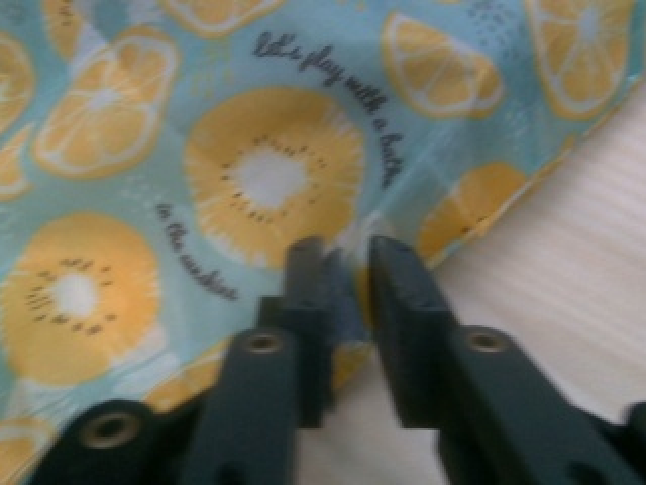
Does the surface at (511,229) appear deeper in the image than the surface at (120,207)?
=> yes
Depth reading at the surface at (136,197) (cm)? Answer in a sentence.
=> Along the camera's viewing axis, the surface at (136,197) is 12.0cm out.
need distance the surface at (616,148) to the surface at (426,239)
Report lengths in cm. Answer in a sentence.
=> The vector from the surface at (616,148) to the surface at (426,239) has a length of 9.6cm.
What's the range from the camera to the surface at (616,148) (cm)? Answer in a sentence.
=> Seen from the camera, the surface at (616,148) lies at a depth of 15.6cm.
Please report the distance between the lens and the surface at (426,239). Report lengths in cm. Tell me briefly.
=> The surface at (426,239) appears at a camera distance of 10.9cm.
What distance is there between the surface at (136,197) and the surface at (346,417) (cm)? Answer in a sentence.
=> The real-world distance between the surface at (136,197) and the surface at (346,417) is approximately 8.3cm.
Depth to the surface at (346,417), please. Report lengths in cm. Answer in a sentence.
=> The surface at (346,417) has a depth from the camera of 11.6cm.
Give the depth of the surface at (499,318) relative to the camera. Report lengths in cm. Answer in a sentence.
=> The image puts the surface at (499,318) at a depth of 12.8cm.
